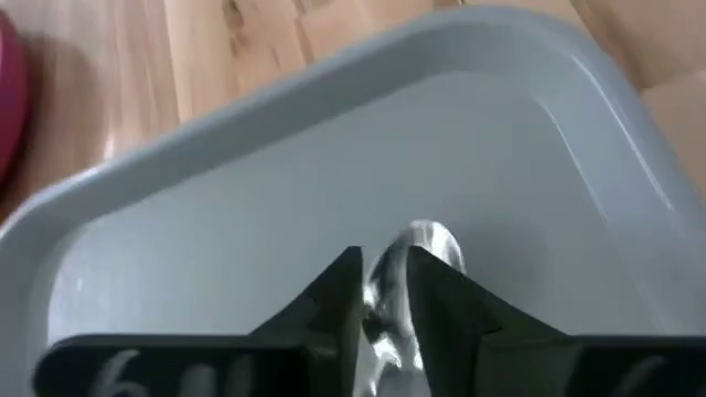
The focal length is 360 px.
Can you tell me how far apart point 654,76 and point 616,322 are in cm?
10.0

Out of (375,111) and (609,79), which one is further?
(375,111)

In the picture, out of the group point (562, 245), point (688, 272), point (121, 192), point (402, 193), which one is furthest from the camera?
point (121, 192)

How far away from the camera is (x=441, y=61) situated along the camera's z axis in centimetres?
16.5

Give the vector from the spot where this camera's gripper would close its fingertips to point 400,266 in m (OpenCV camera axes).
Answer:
(0.008, 0.006, 0.029)

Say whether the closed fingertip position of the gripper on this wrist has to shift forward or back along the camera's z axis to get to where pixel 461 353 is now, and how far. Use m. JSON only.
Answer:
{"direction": "back", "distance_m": 0.045}

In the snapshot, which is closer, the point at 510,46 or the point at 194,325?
the point at 510,46

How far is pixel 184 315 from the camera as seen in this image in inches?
7.09

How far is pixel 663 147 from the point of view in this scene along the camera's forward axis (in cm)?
11.4

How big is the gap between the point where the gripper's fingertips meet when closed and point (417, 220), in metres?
0.05

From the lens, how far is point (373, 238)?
0.16 m

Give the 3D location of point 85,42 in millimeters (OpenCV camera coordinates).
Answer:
(-202, -119, 265)

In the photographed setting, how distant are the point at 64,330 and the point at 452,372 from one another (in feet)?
0.76

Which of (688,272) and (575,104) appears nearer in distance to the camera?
(688,272)

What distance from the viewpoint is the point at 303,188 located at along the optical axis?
0.581 ft

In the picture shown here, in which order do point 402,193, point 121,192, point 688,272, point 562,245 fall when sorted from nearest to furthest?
point 688,272
point 562,245
point 402,193
point 121,192

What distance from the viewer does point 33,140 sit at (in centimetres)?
25.6

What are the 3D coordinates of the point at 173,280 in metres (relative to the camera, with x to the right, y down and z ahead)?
(-0.096, 0.042, 0.187)

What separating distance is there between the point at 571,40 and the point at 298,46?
0.14 meters

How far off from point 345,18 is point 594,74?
0.13m

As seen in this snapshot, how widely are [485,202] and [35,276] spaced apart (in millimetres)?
265

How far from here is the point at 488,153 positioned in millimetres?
153

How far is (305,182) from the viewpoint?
178 millimetres

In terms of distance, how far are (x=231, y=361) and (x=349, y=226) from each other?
0.13m

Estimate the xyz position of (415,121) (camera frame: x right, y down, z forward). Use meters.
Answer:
(0.028, -0.037, 0.167)

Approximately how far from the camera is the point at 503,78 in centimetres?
15.9

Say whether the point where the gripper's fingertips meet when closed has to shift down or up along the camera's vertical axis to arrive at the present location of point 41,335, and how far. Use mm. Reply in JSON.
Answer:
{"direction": "down", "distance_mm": 59}
